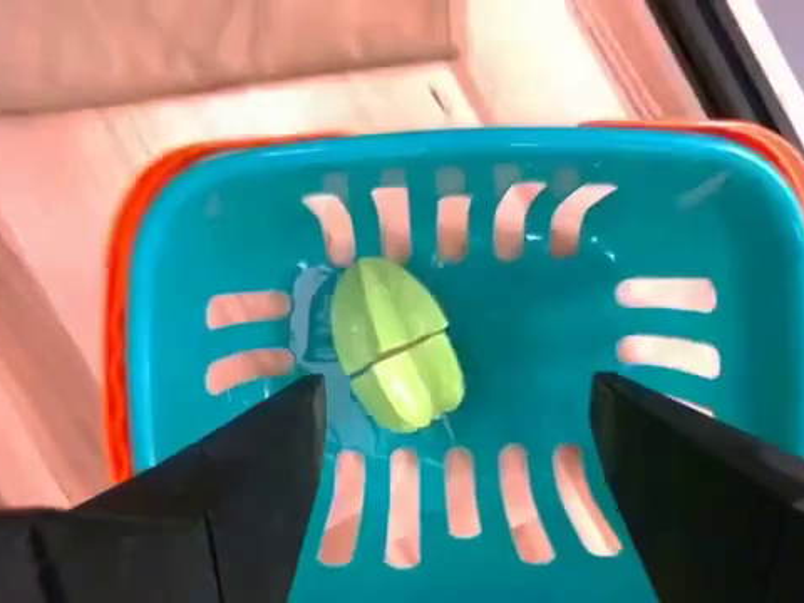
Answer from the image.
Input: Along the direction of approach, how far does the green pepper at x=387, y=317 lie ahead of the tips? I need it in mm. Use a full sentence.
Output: Counting only the direction the gripper points, the green pepper at x=387, y=317 is ahead of the jaw tips by 105 millimeters.
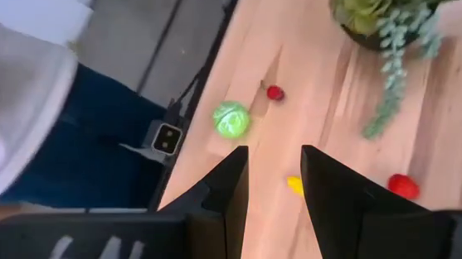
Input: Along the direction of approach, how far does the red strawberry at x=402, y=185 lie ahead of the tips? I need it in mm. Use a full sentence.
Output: Counting only the direction the gripper points, the red strawberry at x=402, y=185 is ahead of the jaw tips by 113 millimeters.
